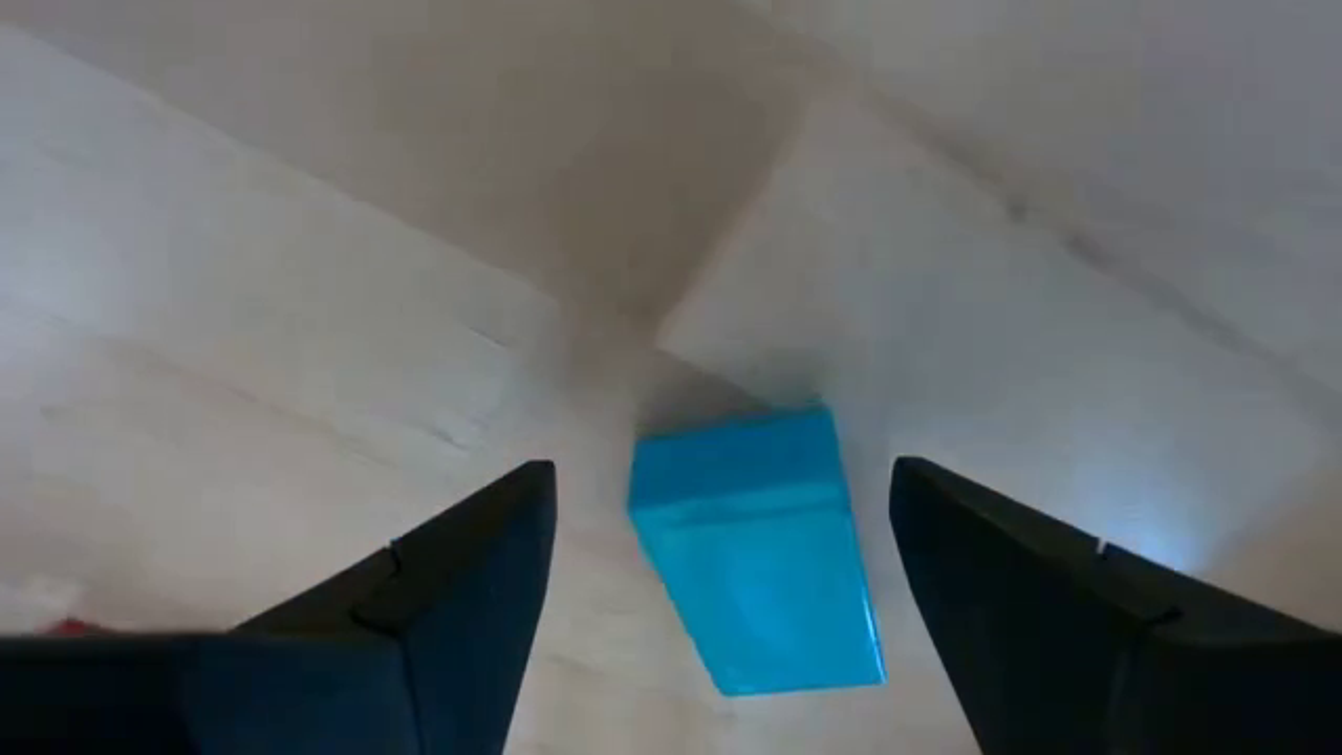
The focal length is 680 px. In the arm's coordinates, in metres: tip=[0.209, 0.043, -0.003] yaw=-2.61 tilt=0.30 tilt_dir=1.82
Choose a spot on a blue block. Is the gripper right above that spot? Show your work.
Blue block: pixel (739, 489)
Where the gripper would land: (734, 488)
Offset right in the picture ≈ 0.001 m
Offset up in the picture ≈ 0.003 m
Picture right, in the arm's axes = (cos(yaw), sin(yaw)) = (cos(-2.61), sin(-2.61)) = (-0.862, -0.507)
Picture up, in the arm's axes = (-sin(yaw), cos(yaw)) = (0.507, -0.862)
Move = offset right × picture right + offset up × picture up = 0.001 × (-0.862, -0.507) + 0.003 × (0.507, -0.862) = (0.001, -0.003) m
New position = tip + move = (0.209, 0.043) + (0.001, -0.003) = (0.210, 0.040) m
Length of the move = √(0.001² + (-0.003)²) = 0.003 m
Lined up (within 0.02 m)? 0.003 < 0.02, so yes
